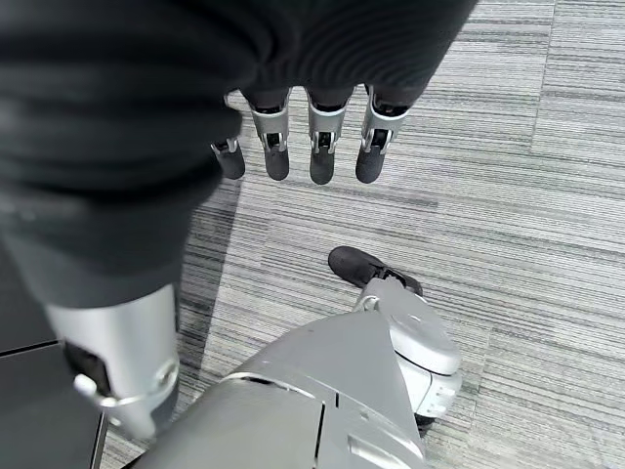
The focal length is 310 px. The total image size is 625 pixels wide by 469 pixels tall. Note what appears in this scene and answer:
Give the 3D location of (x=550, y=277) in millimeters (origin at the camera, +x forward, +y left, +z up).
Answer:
(496, -407, -46)

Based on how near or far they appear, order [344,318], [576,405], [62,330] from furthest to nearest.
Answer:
[576,405]
[344,318]
[62,330]

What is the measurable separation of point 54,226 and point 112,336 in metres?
0.029

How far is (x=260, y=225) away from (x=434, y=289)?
0.374 m

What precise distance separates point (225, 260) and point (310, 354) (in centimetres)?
57.9

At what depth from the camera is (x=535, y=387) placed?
494mm

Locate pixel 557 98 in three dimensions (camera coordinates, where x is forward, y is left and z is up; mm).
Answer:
(507, -430, 250)

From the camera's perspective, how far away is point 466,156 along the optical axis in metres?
0.545

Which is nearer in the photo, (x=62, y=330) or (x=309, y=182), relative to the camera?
(x=62, y=330)

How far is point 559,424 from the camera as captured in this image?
18.93 inches

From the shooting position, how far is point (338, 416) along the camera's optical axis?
120 mm

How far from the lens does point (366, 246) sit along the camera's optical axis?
0.592 meters

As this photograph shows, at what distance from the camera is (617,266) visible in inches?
18.48

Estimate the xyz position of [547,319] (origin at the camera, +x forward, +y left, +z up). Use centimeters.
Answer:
(49.4, -40.1, -11.4)

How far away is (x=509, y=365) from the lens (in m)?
0.507

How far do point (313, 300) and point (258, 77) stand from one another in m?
0.577

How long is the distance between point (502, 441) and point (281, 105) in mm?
627

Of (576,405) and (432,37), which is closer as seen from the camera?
(432,37)

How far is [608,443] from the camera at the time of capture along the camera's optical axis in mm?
459

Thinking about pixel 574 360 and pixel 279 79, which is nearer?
pixel 279 79

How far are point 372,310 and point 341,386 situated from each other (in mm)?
172

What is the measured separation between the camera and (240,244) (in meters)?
0.695

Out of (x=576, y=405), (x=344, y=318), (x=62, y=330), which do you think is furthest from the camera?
(x=576, y=405)
